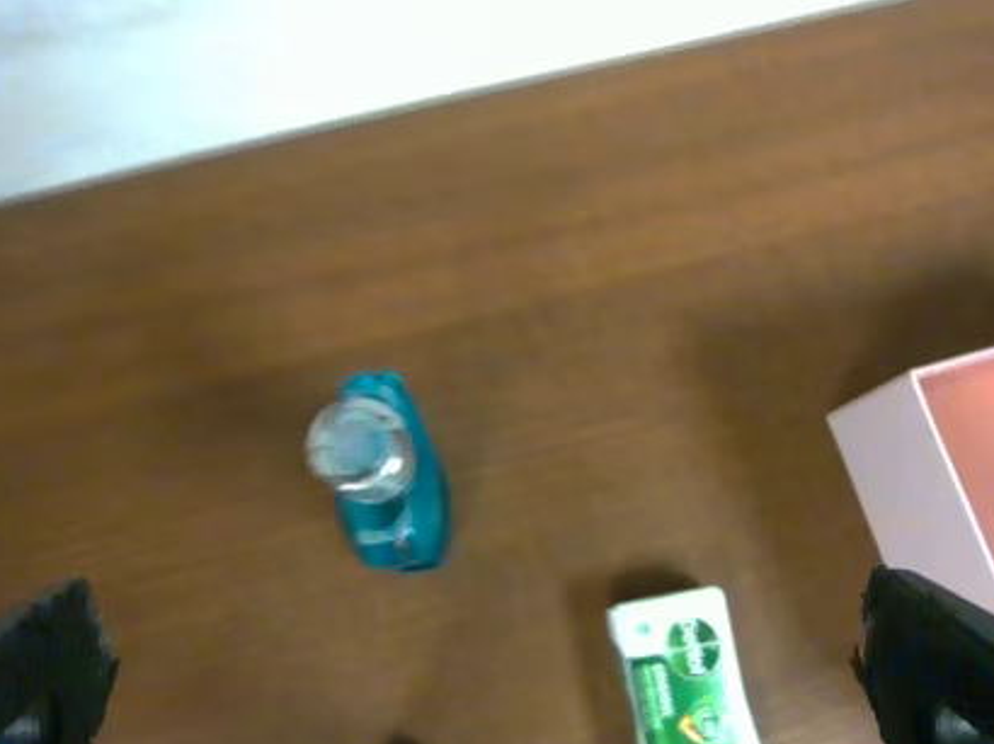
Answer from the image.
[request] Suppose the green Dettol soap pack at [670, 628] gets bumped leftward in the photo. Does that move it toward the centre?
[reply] Yes
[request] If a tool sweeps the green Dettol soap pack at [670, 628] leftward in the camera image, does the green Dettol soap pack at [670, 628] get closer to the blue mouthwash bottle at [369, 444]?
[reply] Yes
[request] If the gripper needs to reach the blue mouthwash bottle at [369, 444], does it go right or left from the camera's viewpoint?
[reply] Left
